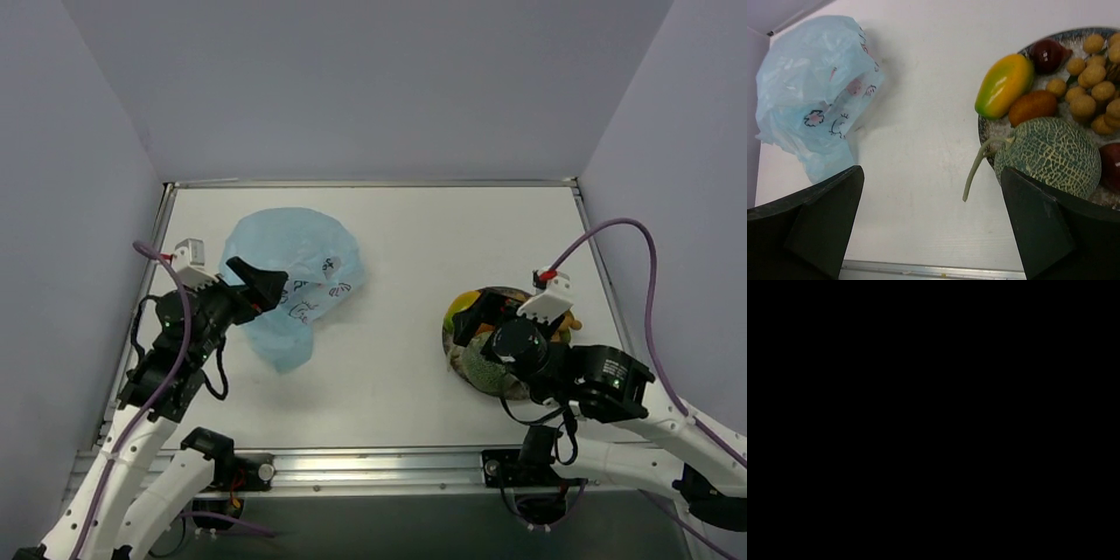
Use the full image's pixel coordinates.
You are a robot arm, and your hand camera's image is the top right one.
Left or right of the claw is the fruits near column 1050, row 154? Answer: Right
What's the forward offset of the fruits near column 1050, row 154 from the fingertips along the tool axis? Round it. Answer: About 7 centimetres
